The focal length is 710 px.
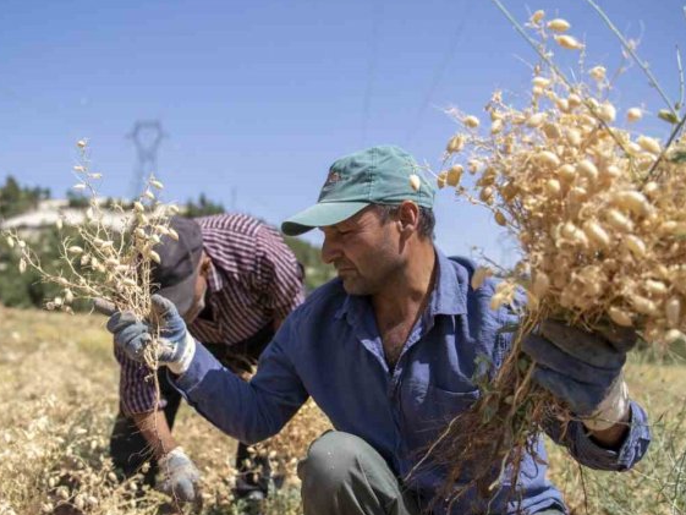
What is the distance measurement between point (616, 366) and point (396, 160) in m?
0.97

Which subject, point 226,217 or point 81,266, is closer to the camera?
point 81,266

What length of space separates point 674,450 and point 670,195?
1.74 metres

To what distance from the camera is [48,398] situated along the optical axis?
2.96 m

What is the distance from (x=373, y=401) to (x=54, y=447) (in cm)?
140

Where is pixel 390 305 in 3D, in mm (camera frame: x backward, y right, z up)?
(-2447, 160, -165)

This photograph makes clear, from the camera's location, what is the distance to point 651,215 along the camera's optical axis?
1582 mm

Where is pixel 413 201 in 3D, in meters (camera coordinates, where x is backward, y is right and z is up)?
(-2.34, 0.23, 0.18)

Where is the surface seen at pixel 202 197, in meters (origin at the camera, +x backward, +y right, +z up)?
(-43.89, -8.80, 3.73)

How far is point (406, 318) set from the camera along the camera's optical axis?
2418mm

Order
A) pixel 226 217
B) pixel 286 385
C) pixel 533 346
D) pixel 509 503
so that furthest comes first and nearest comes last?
1. pixel 226 217
2. pixel 286 385
3. pixel 509 503
4. pixel 533 346

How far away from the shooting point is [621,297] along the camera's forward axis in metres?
1.66

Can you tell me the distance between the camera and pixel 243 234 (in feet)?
11.2

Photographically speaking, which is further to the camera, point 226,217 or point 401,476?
point 226,217

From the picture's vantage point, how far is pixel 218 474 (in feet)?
10.5

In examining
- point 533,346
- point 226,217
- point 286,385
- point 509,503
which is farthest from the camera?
point 226,217

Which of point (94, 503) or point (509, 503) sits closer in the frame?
point (509, 503)

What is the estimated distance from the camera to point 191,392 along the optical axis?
238 centimetres

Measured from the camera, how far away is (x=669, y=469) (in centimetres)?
292

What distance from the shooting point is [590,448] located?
197 cm

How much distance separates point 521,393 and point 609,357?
0.23 meters

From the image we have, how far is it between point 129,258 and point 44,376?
3.87 meters

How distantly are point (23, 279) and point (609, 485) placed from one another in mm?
19968
